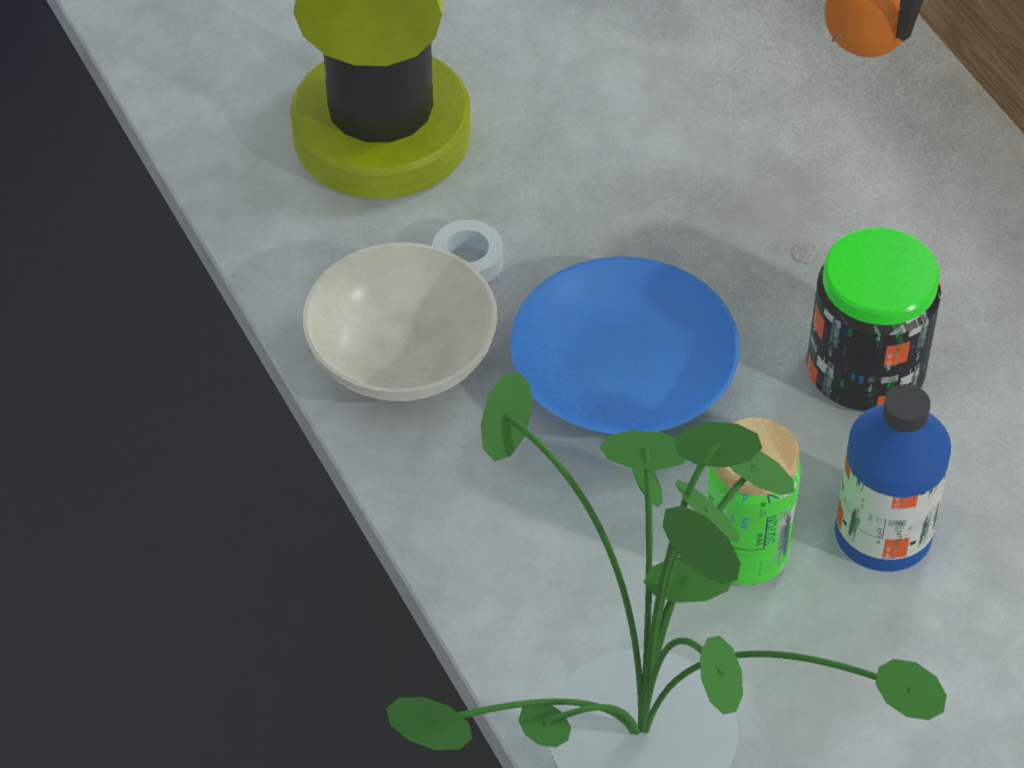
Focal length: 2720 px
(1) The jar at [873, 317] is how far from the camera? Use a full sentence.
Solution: As far as I can tell, the jar at [873, 317] is 1.87 m from the camera.
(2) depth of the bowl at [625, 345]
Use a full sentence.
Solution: From the viewpoint of this photo, the bowl at [625, 345] is 1.99 m away.
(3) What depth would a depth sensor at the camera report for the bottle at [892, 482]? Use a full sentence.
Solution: As far as I can tell, the bottle at [892, 482] is 1.79 m from the camera.
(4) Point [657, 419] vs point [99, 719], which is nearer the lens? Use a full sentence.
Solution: Between point [657, 419] and point [99, 719], the one closer to the camera is point [657, 419].
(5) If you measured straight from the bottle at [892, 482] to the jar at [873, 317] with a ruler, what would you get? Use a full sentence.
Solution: The 3D distance between the bottle at [892, 482] and the jar at [873, 317] comes to 0.14 m.
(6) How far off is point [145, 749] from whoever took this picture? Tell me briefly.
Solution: From the lens, point [145, 749] is about 2.57 m away.
